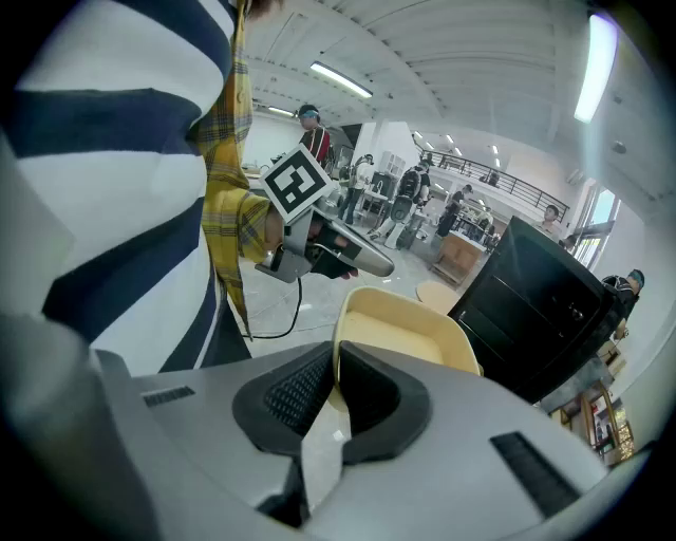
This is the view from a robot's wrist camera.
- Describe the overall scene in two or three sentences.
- A hand-held gripper is gripping the edge of a shallow open container in a large, bright indoor workspace. Beside it, a person in a striped top and a plaid shirt holds another device with a black-and-white square marker on it. Several other people are standing around in the background, and there is a railed upper level behind them.
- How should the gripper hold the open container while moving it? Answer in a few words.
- Grip the rim firmly, keep it level.
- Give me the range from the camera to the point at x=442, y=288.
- 114 cm.
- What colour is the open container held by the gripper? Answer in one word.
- Yellow
